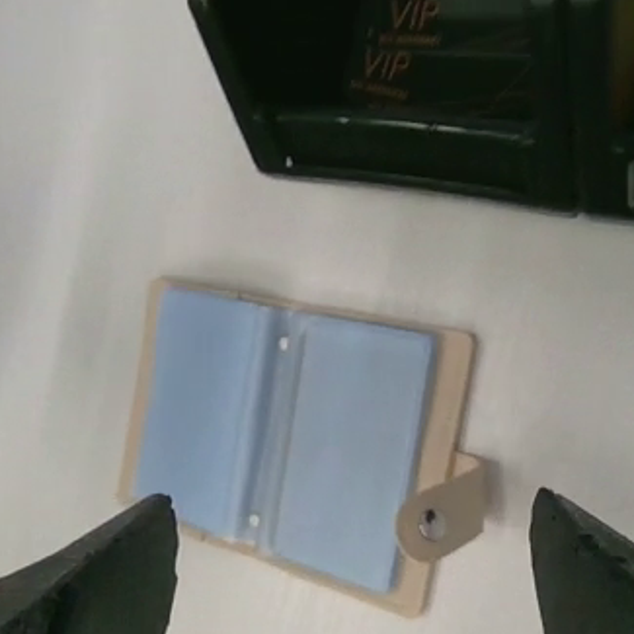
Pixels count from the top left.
the depth at the card holder seen at column 299, row 428? (in mm)
around 302 mm
Please work out how wide the card holder seen at column 299, row 428 is. (in mm)
around 101 mm
